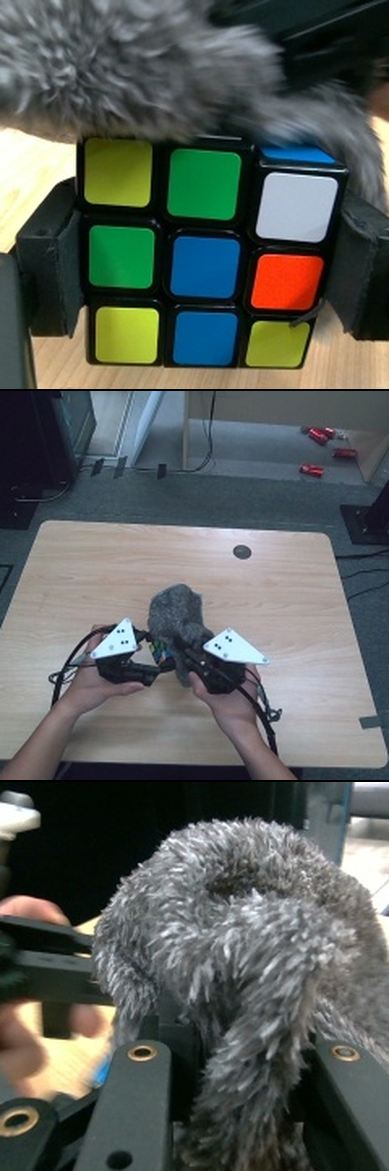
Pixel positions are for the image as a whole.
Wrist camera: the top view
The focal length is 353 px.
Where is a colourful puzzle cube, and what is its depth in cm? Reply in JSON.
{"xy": [206, 260], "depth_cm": 8.3}
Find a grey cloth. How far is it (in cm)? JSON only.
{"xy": [60, 65], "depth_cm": 7.7}
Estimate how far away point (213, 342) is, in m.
0.088
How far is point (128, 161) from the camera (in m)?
0.079
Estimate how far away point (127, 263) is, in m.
0.084
